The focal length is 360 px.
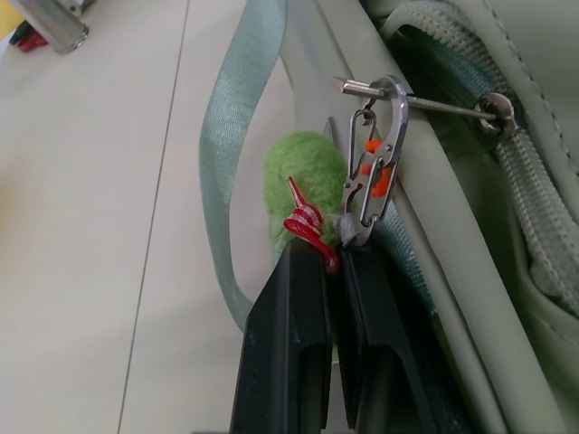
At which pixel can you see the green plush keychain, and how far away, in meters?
(303, 173), 0.094 meters

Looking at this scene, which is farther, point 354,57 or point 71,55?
point 71,55

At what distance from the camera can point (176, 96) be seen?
36.0 centimetres

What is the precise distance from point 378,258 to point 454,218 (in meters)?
0.017

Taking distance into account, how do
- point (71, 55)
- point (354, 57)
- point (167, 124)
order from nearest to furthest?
point (354, 57)
point (167, 124)
point (71, 55)

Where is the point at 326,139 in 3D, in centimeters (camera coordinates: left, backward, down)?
(-1.1, -10.6, -2.4)

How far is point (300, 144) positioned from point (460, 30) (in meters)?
0.047

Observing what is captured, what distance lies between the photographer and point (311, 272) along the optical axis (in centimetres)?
7.0

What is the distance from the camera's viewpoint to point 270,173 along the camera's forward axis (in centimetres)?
10.0

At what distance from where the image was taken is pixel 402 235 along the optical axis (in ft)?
0.235

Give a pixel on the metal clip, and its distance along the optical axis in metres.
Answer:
(373, 173), 0.073 metres

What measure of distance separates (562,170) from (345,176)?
0.047 meters

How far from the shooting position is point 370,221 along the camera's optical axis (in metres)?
0.076

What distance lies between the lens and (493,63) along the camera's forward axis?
72 millimetres

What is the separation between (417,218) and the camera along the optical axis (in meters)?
0.069

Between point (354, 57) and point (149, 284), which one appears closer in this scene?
point (354, 57)

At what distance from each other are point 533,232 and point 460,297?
0.020m

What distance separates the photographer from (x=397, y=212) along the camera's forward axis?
0.072 m

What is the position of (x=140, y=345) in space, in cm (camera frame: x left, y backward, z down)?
(10.3, -24.6, 8.8)
